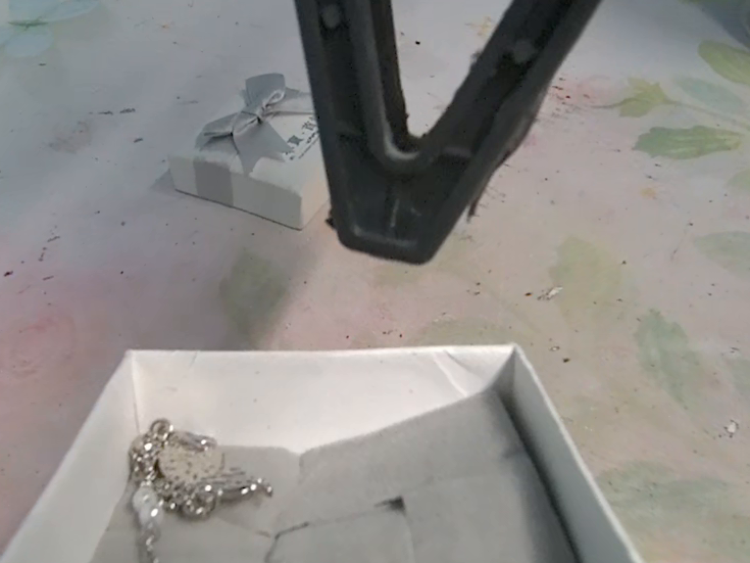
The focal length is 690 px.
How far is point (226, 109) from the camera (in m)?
0.378
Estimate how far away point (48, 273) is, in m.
0.301
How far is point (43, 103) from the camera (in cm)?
39.7
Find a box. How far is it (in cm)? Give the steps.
Pixel: (250, 165)
Endpoints: (218, 117), (316, 216)
Size in pixels = √((316 - 218)² + (216 - 117)²) = 139 px
Actual size ≈ 6.6 cm
Distance from the camera = focal length × actual size / size in pixels = 690 × 6.6 / 139 = 32.8 cm
